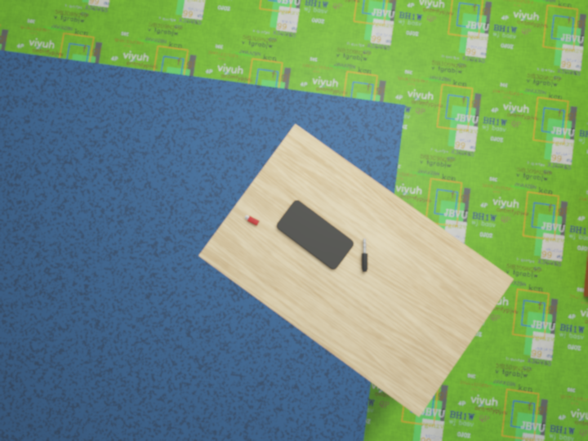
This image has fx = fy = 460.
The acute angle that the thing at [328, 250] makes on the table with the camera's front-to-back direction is 53 degrees.
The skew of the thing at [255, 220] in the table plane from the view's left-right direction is 27 degrees.
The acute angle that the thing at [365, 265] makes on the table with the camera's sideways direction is 90 degrees.
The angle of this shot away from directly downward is 4 degrees.
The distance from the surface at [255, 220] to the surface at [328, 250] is 16.0 cm.
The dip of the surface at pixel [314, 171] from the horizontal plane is 0 degrees.
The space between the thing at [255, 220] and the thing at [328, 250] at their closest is 3.5 cm.
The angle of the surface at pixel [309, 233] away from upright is 90 degrees.
